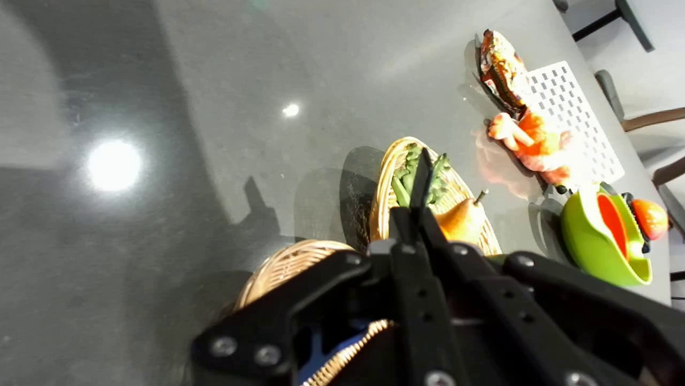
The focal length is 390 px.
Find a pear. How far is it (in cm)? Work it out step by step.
Position in the image: (462, 220)
Endpoints: (460, 202), (479, 237)
Size in the image = √((479 - 460)² + (237 - 202)²) = 40 px
Actual size ≈ 3.5 cm
Depth = focal length × actual size / size in the image = 390 × 3.5 / 40 = 34.1 cm
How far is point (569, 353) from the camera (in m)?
0.075
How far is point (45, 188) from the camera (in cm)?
22.9
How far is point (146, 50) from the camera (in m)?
0.303
